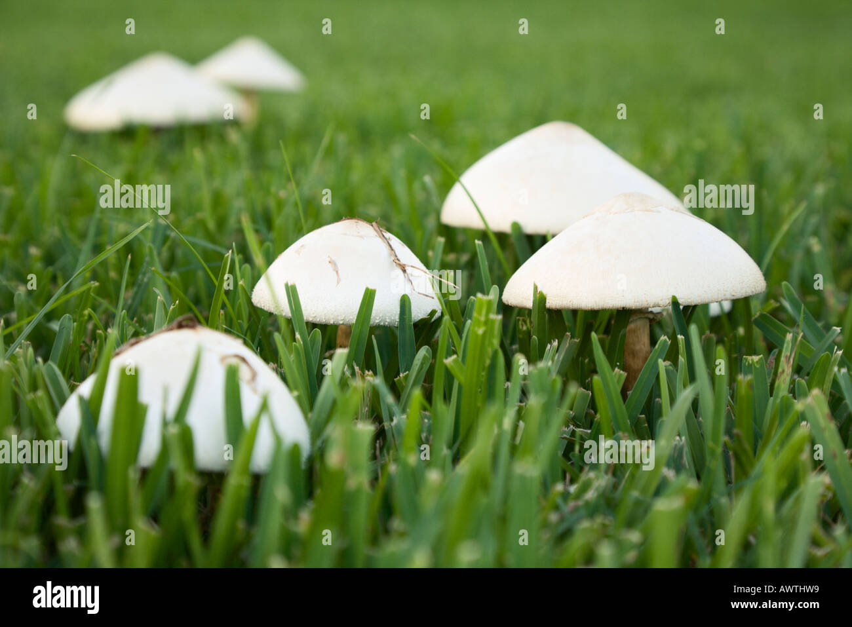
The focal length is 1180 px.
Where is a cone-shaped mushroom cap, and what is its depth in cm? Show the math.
Pixel: (636, 260)
Edges: (513, 275), (748, 257)
Apparent span = sqrt((748 - 513)^2 + (275 - 257)^2) = 236 px
Real span ≈ 9.6 cm
Depth = focal length * real span / apparent span = 1180 * 9.6 / 236 = 48.0 cm
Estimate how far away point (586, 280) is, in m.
0.472
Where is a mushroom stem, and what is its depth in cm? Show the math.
Pixel: (636, 346)
Edges: (625, 396), (641, 310)
Apparent span = sqrt((641 - 625)^2 + (396 - 310)^2) = 87 px
Real span ≈ 4.0 cm
Depth = focal length * real span / apparent span = 1180 * 4.0 / 87 = 54.3 cm
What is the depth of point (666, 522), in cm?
36.9
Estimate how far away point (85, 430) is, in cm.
41.4
